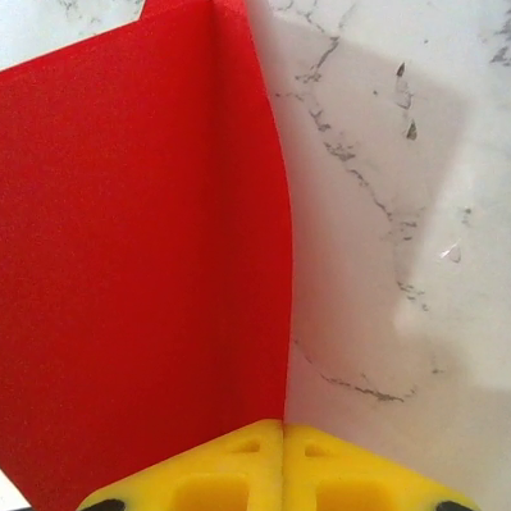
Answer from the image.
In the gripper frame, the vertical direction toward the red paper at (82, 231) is up.
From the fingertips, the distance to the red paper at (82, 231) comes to 54 mm.
